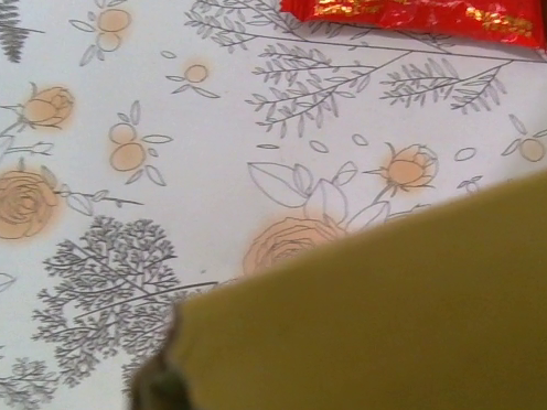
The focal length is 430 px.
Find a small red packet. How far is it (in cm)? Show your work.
Position in the image: (501, 18)
Endpoints: (300, 20), (542, 20)
Span in the image = 542 - 300 = 242 px
Actual span: about 9.1 cm
Distance = focal length * actual span / span in the image = 430 * 9.1 / 242 = 16.2 cm
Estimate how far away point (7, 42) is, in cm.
17.1
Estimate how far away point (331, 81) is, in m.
0.17
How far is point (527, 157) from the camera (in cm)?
16.0
